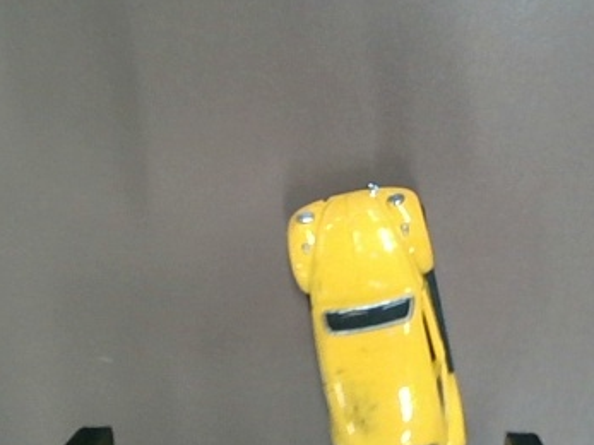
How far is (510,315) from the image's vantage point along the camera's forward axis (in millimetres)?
232

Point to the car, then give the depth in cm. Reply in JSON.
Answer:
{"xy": [379, 332], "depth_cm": 20.8}

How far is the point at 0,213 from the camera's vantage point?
0.834 ft

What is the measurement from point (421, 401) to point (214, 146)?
4.43 inches

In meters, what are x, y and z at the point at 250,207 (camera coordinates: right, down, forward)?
(-0.016, -0.005, 0.241)

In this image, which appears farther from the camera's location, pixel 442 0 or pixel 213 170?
pixel 213 170

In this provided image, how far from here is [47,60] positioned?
0.800 ft

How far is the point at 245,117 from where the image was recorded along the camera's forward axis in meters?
0.236

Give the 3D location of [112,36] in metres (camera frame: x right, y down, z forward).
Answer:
(-0.065, -0.066, 0.239)

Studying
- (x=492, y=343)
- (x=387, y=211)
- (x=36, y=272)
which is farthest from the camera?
(x=36, y=272)

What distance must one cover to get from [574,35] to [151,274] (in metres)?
0.172

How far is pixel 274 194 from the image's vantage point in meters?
0.239

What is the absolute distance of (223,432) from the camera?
0.833 ft

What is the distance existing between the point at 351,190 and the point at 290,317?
0.170 feet

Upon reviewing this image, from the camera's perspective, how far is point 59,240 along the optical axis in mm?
252

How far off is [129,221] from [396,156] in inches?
3.92

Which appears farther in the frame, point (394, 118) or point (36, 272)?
point (36, 272)

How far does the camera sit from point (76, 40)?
0.241 metres
